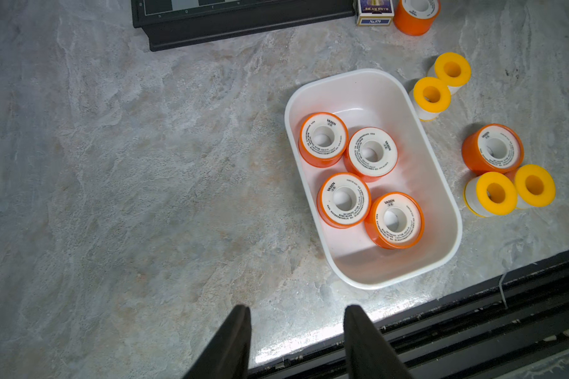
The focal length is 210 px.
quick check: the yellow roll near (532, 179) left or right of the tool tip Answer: From what I can see, right.
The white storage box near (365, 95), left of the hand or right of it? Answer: Looks like right.
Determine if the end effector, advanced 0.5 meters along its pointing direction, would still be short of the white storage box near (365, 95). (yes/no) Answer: No.
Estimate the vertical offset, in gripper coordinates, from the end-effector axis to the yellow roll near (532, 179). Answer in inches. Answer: It's 1.3 inches down.
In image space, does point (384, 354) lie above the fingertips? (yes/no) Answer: No.
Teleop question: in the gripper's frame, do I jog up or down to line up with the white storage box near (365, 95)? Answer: Move up.
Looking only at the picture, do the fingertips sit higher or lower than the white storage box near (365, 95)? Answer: The fingertips are lower in the picture.
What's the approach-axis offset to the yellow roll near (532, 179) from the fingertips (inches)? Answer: The yellow roll near (532, 179): 8.5 inches.
